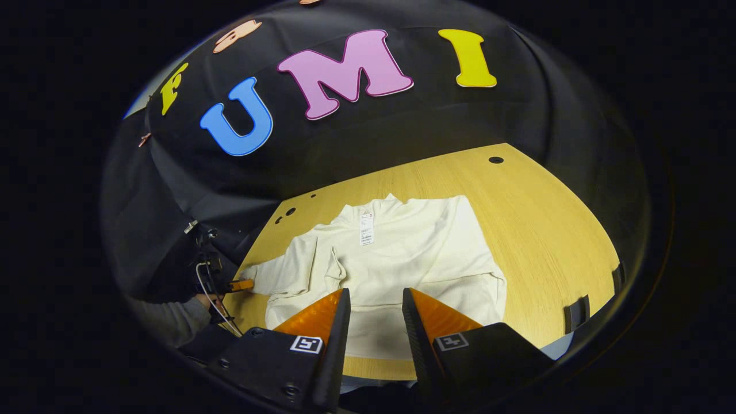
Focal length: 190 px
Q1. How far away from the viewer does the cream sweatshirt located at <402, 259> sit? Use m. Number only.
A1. 0.354

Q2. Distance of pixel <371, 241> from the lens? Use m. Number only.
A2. 0.437

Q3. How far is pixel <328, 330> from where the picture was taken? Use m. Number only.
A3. 0.088

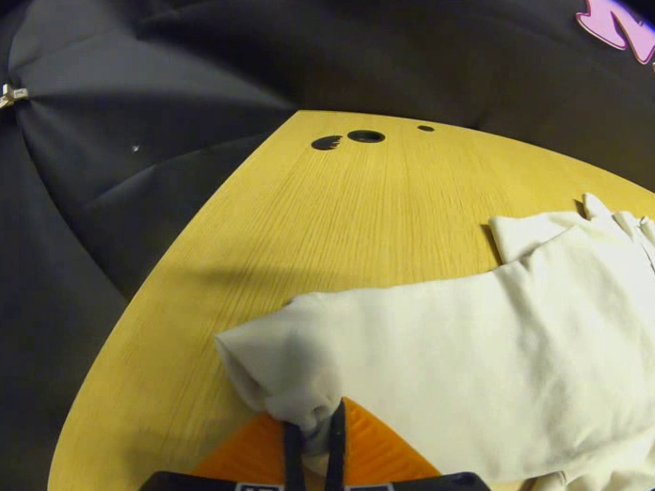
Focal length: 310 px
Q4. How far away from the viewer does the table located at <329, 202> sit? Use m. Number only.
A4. 0.257

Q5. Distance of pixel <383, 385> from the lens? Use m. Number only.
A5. 0.131

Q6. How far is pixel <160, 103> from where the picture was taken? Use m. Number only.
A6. 0.402

